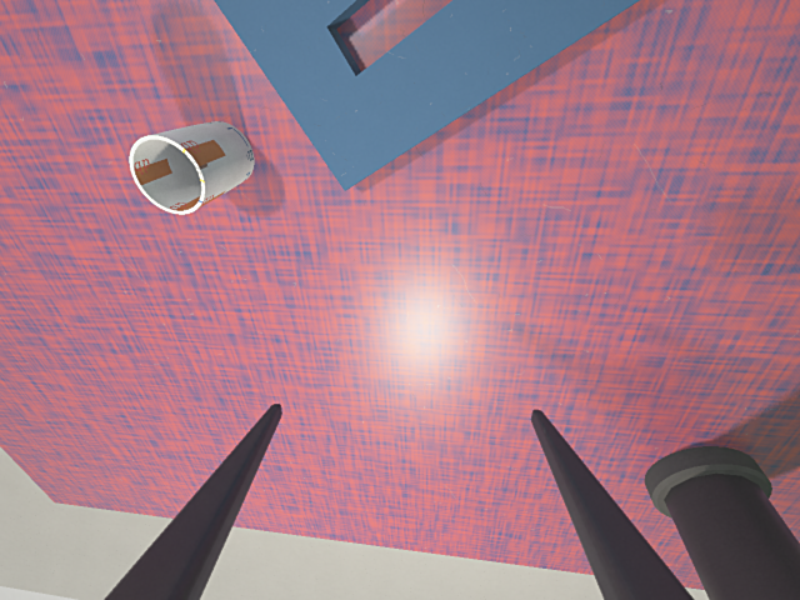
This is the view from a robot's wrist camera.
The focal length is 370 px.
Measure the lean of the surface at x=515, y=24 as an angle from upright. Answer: approximately 90°
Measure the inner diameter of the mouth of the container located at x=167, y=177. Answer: approximately 3.6 centimeters
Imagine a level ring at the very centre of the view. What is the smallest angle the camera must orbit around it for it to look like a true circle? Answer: approximately 34°
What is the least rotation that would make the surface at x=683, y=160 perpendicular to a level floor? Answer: approximately 90°
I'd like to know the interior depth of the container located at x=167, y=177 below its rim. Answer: approximately 5.5 centimeters
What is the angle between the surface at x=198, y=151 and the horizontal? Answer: approximately 90°
